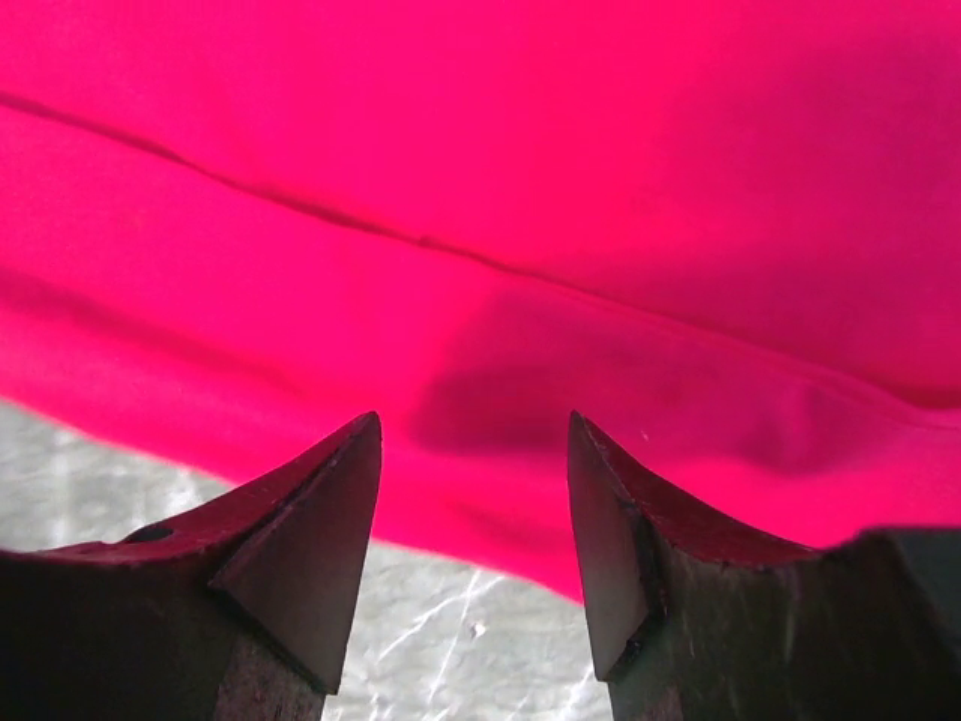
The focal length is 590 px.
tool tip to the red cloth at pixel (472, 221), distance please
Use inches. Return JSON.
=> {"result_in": 2.1}
